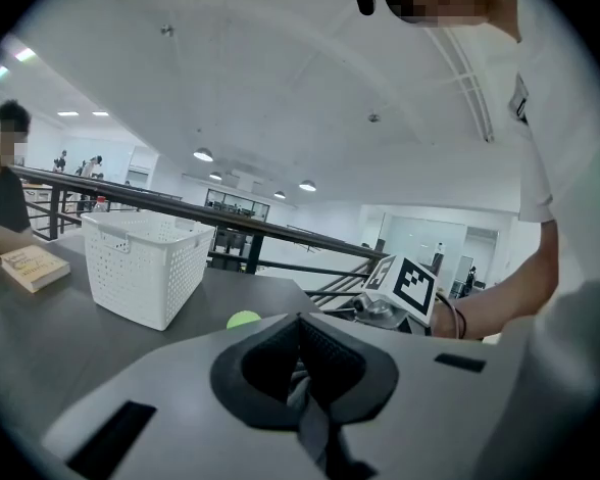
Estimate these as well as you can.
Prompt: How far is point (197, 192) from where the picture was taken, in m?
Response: 5.737 m

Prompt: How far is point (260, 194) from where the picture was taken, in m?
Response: 6.165 m

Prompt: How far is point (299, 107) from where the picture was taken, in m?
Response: 2.526 m

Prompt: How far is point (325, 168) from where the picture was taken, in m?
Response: 4.701 m

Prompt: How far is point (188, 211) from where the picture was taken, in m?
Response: 0.650 m

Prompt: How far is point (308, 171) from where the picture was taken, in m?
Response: 5.113 m

